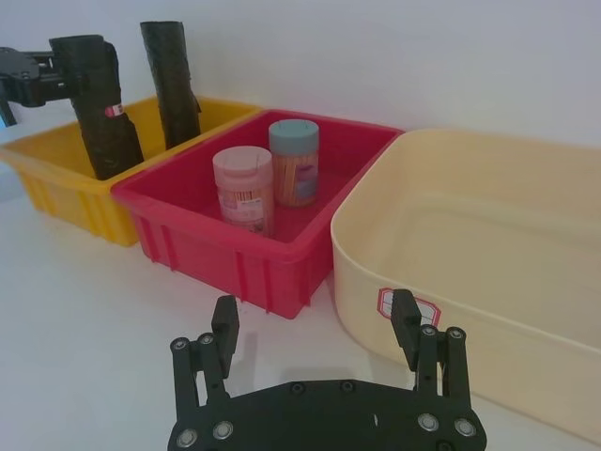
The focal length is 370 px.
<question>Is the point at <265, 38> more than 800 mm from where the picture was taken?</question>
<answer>No</answer>
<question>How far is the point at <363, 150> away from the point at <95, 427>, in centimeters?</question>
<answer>33.7 cm</answer>
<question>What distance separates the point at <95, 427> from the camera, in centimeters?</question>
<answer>21.1 cm</answer>
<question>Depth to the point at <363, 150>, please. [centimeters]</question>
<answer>40.8 cm</answer>
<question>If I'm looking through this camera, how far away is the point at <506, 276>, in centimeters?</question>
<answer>30.1 cm</answer>
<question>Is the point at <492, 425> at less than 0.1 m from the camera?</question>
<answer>No</answer>
